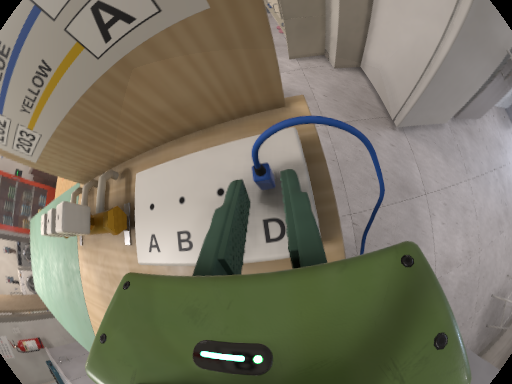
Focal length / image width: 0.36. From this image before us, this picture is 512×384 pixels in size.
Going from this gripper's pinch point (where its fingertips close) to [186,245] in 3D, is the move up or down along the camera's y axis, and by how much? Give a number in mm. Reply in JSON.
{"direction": "down", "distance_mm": 62}

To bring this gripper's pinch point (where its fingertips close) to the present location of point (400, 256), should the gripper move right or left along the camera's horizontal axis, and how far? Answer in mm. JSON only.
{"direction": "right", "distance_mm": 32}

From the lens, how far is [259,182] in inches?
5.14

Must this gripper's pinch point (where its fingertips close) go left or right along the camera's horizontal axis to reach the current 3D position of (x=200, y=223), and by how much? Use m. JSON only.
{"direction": "left", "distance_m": 0.058}

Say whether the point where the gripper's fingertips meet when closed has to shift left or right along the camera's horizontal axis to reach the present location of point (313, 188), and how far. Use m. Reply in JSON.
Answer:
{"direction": "right", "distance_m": 0.056}

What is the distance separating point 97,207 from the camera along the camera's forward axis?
0.214 meters

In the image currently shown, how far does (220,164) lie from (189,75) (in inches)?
3.87

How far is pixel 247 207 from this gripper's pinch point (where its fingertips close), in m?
0.031

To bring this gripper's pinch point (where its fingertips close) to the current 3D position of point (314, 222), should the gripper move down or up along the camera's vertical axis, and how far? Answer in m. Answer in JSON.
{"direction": "down", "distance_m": 0.024}

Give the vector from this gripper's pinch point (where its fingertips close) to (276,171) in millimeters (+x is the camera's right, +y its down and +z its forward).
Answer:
(10, -7, 9)

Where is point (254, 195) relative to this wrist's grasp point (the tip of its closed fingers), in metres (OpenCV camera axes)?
(-0.008, 0.014, 0.009)

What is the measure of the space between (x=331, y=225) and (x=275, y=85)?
16.7cm

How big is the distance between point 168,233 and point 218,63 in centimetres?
17.5

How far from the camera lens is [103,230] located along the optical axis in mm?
197

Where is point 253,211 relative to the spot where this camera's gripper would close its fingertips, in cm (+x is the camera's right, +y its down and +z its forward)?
(-0.9, 2.7, 0.6)

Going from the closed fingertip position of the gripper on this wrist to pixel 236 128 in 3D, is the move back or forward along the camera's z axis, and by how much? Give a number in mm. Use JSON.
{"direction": "forward", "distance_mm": 87}

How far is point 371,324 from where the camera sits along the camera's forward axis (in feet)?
0.086

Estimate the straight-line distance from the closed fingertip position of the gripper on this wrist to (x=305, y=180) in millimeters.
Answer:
34

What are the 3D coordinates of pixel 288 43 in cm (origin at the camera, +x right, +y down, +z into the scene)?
(26.4, -120.8, 112.2)

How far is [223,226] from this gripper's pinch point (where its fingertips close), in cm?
6.7
